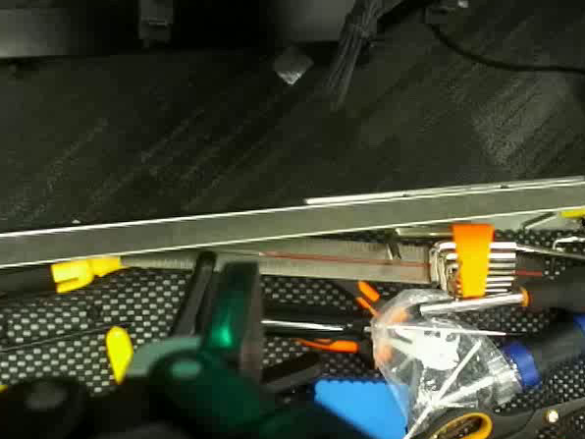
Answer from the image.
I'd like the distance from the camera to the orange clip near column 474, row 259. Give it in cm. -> Its depth is about 51.4cm.
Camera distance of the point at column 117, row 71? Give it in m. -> About 1.214m from the camera.
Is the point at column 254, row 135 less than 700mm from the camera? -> no
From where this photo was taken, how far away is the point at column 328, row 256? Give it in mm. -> Roughly 508mm from the viewpoint.
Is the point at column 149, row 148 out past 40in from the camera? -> yes
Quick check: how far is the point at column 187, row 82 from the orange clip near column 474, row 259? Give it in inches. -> 32.3in or so.
